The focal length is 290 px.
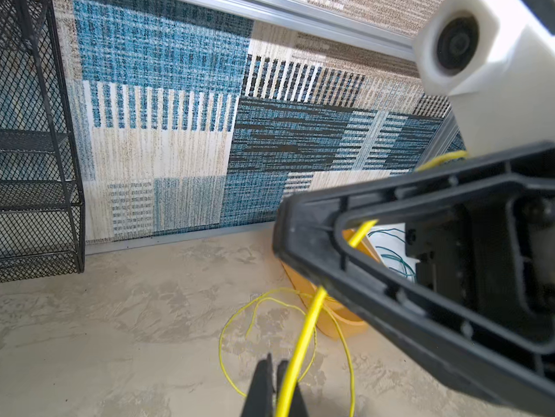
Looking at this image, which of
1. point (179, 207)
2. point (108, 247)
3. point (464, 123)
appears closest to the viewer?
point (464, 123)

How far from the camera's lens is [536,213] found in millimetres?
80

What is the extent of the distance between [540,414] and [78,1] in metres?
0.460

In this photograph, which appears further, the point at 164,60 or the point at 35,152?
the point at 164,60

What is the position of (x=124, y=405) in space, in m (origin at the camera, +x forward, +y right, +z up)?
(0.340, -0.180, -0.218)

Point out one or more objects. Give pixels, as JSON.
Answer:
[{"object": "yellow cable", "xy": [300, 343]}]

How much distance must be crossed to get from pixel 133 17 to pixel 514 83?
399 mm

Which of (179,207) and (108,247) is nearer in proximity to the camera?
(108,247)

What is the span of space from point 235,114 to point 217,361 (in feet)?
1.176

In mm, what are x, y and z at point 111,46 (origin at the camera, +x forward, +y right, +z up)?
(362, -206, 188)

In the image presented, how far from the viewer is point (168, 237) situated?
1.817ft

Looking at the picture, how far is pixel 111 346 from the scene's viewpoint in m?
0.382

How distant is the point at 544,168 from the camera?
0.267 feet

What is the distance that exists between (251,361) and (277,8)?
44.5cm

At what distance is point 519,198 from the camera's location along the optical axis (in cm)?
8.2

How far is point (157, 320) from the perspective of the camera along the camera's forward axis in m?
0.425

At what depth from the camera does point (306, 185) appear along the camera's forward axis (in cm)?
67.6

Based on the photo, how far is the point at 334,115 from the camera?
1.928 feet
